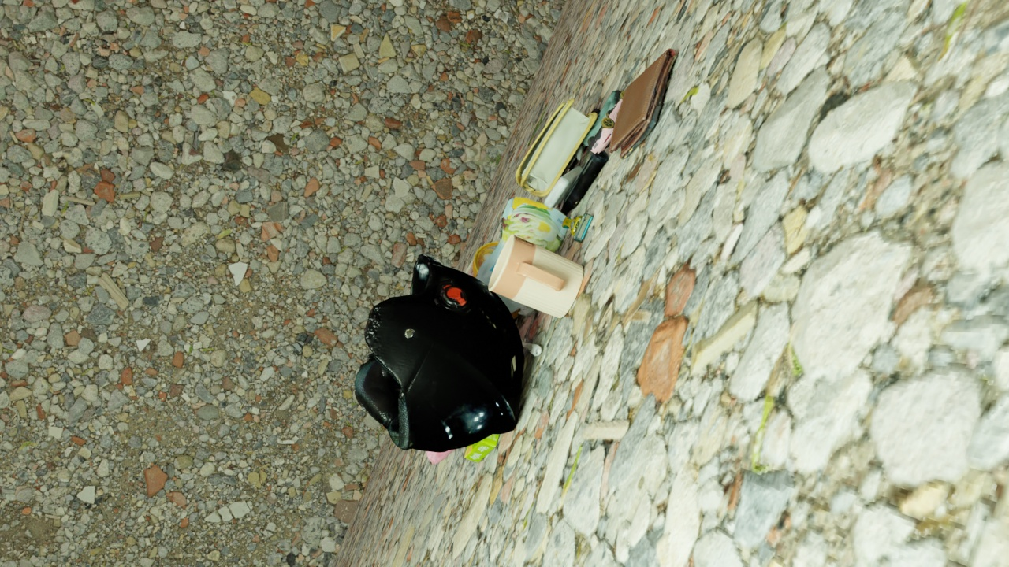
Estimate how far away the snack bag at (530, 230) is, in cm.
115.9
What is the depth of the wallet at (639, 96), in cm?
96.3
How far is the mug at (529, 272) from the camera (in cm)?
95.7
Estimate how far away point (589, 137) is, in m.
1.226
